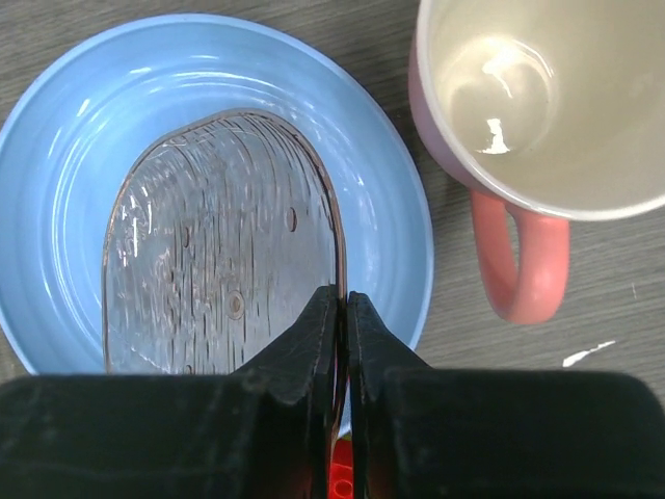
Compute the depth of pixel <230, 38> in camera coordinates. Tell me briefly.
Estimated at 7.1 inches.
Under 2.3 inches from the camera, pixel <371, 319>?
No.
quick q: pixel <553, 212> farther from cam than pixel <409, 308>?
No.
Estimate the distance that separates pixel <553, 212> and pixel <411, 146>. Tell me briefly.
approx 4.3 inches
how far away is pixel <40, 364> from the camera in this shot
Tell me briefly.
Roughly 8.3 inches.
Now find how far pixel <371, 319> is from pixel <40, 364>. Tell me briefly.
roughly 7.0 inches
how far away is pixel <30, 305> from the camera in this shot
Tell me briefly.
Estimated at 8.4 inches.
Tell me how far into the scene pixel <411, 146> sits, measured from the camera. Tell me briefly.
Looks like 8.0 inches.
